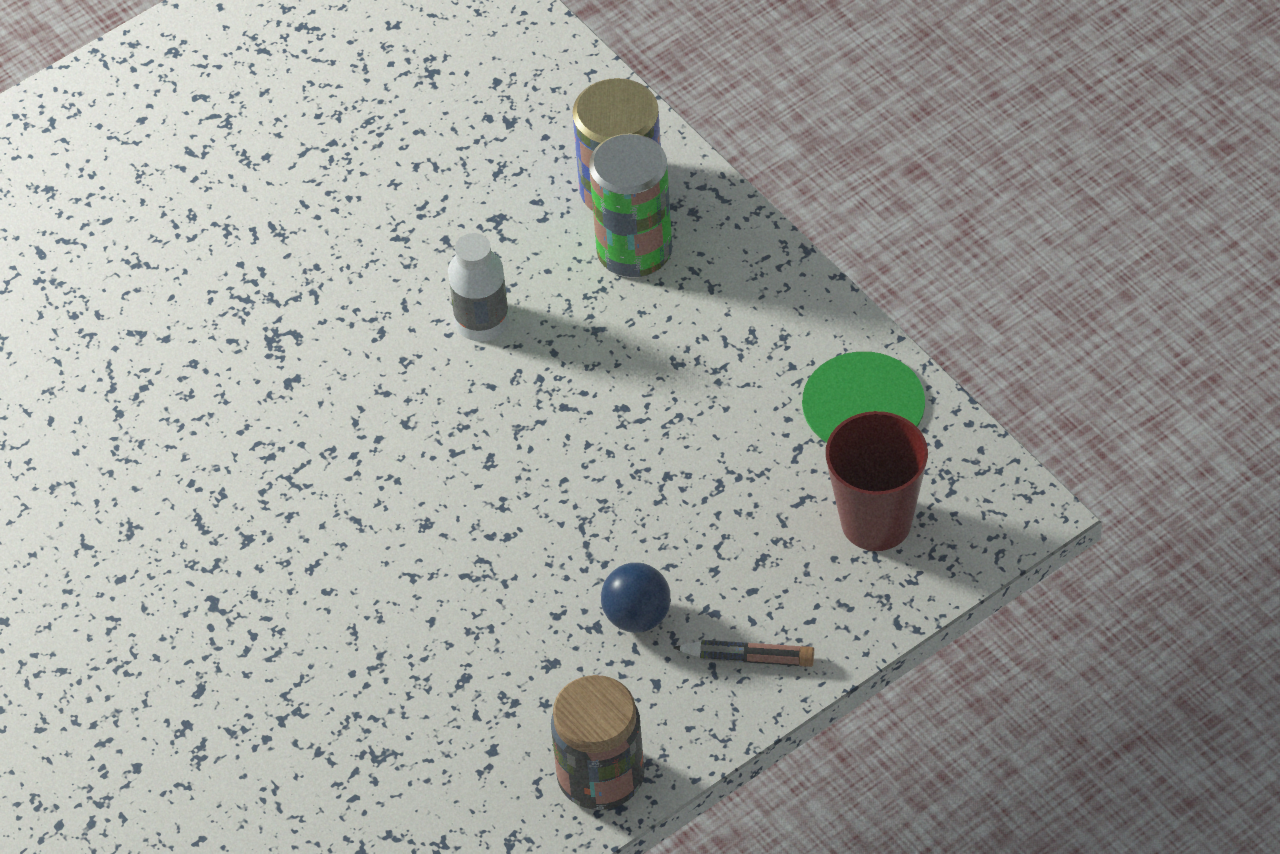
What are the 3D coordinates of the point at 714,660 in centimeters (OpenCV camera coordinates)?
(6.0, 18.8, 322.9)

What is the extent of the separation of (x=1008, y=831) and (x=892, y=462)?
917mm

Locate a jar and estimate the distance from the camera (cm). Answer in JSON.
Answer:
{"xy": [597, 742], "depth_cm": 307.2}

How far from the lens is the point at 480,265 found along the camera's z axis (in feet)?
11.030

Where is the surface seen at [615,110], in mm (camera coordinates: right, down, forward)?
(-21, -271, 3432)

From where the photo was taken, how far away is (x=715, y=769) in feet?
10.395

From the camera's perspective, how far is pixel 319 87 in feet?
11.840

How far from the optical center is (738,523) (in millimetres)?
3307

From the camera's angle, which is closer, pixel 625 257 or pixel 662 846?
pixel 625 257

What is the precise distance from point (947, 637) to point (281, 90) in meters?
0.825

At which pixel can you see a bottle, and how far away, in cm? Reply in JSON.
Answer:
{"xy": [478, 289], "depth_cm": 337.4}

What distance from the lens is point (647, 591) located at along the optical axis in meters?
3.208

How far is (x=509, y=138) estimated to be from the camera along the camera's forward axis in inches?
140.29

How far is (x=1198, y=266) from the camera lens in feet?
14.817

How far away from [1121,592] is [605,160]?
1107 mm

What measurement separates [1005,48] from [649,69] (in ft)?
1.379

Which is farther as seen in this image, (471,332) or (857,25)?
(857,25)

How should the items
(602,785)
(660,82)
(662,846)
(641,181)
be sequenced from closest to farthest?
(602,785)
(641,181)
(662,846)
(660,82)

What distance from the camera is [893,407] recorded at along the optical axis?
11.039 ft
